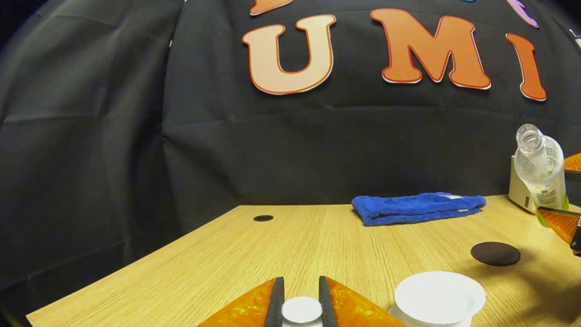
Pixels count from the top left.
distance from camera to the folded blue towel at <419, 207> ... 50 centimeters
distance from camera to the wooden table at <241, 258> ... 37 centimeters
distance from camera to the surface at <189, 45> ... 68 centimeters
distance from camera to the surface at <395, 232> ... 45 centimeters
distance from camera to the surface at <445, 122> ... 58 centimeters
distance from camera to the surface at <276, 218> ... 61 centimeters
